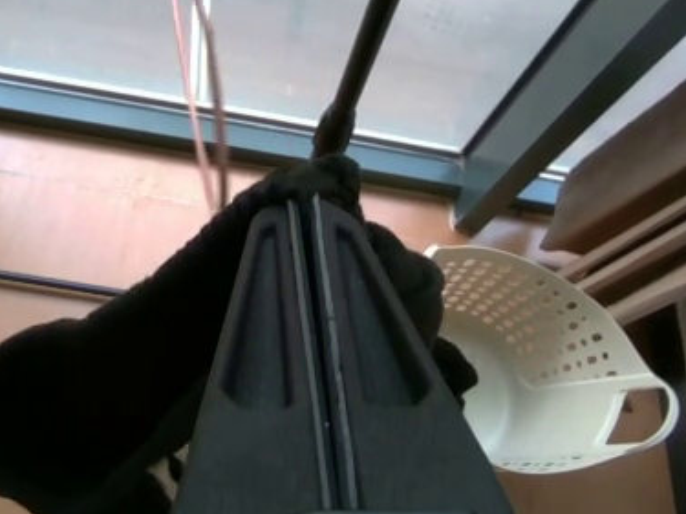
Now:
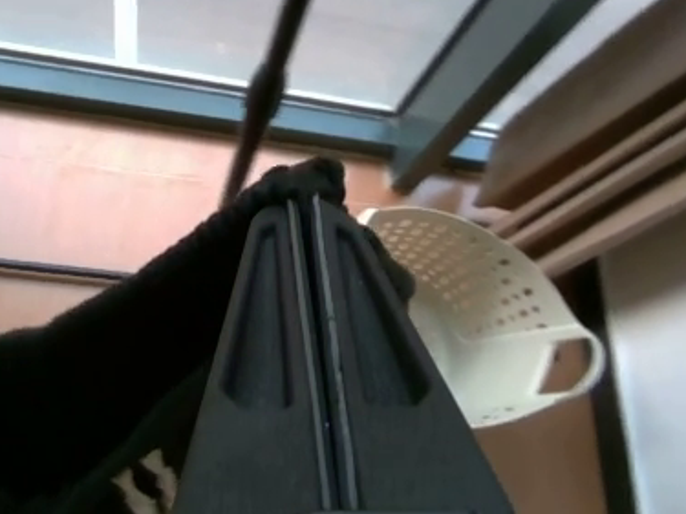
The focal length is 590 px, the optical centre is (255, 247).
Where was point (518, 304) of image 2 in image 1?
[586, 350]
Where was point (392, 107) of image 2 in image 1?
[458, 148]
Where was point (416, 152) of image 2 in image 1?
[481, 193]
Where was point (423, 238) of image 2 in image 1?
[487, 279]
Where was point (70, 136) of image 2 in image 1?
[145, 169]
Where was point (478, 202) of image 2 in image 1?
[546, 245]
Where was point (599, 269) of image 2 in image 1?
[677, 319]
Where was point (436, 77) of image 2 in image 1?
[503, 119]
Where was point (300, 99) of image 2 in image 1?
[368, 139]
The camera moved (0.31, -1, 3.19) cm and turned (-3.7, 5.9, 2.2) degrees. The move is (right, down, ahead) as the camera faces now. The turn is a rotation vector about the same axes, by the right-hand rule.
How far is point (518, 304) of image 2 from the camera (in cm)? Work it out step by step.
Same point in image 1: (586, 350)
Lens distortion: small
With the camera's turn undone = (586, 350) rotated by (3.7, -5.9, -2.2) degrees = (511, 296)
Parallax in y = 296 - 304 = -8 px, too small to triangulate
Depth by eye ≈ 111.2 cm
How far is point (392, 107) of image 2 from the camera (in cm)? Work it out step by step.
Same point in image 1: (458, 148)
Lens distortion: small
With the camera's turn undone = (458, 148) rotated by (3.7, -5.9, -2.2) degrees = (390, 105)
Parallax in x = 390 - 392 = -2 px, too small to triangulate
Depth by eye ≈ 143.4 cm
